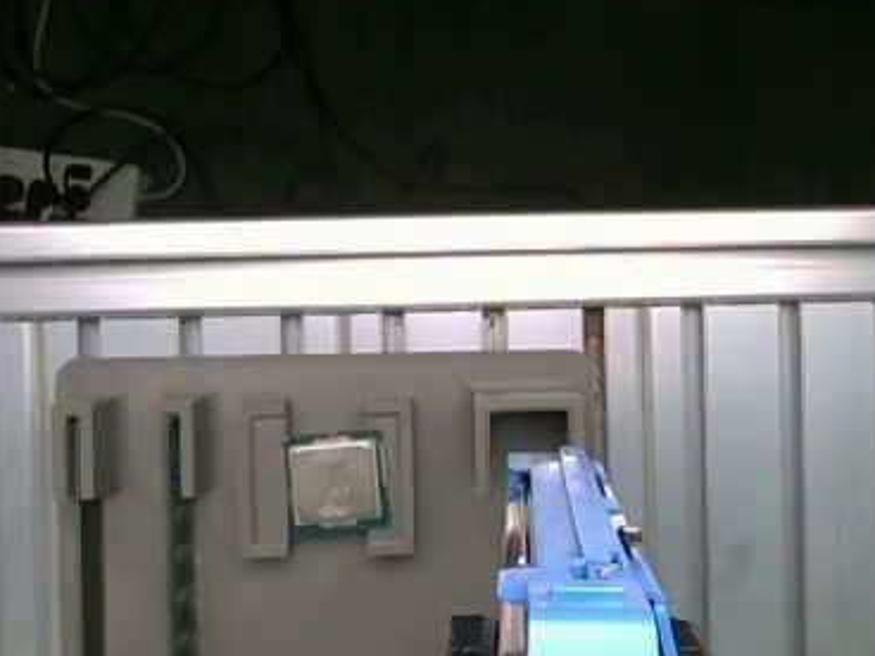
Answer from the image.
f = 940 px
Estimate the true distance between the chip at (334,478) and the thing at (574,531). A rough figure will do. Answer: 200 millimetres.
how wide the chip at (334,478) is? A rough figure will do. Answer: 33 millimetres.
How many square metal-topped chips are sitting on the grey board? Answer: There is one square metal-topped chip on the board.
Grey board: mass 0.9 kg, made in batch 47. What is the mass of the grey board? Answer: 0.9 kg
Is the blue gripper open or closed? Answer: I can't clearly tell from this view whether the gripper is open or closed.
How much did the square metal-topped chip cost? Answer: Can't tell from the photo.
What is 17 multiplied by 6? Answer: 102
